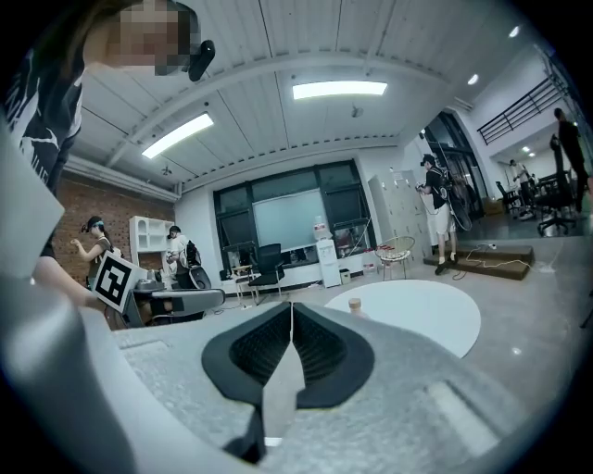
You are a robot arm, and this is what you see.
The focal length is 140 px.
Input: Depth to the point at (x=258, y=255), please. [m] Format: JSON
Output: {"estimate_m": 2.56}
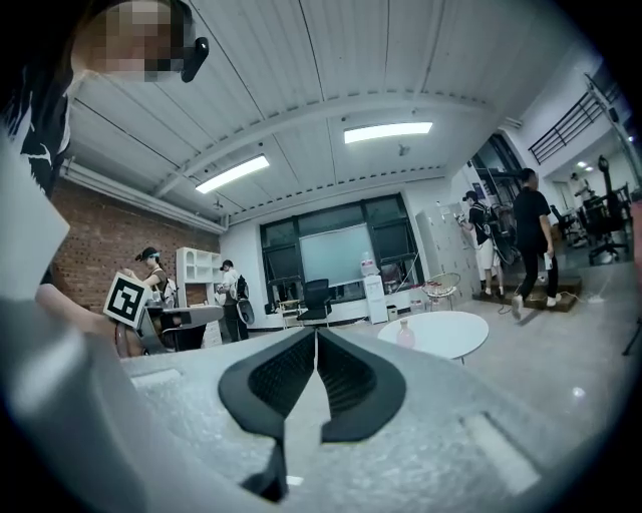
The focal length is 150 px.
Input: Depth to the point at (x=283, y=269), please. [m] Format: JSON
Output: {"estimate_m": 3.55}
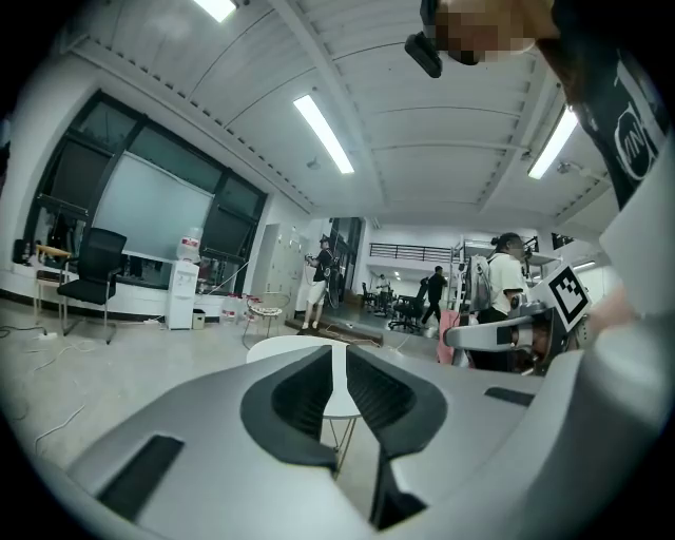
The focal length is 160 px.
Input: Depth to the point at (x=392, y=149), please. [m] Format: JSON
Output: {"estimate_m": 1.81}
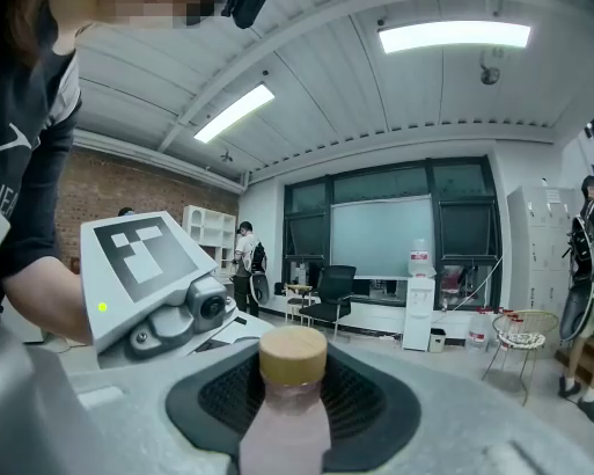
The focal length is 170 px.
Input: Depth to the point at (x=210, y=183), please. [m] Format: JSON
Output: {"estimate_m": 3.25}
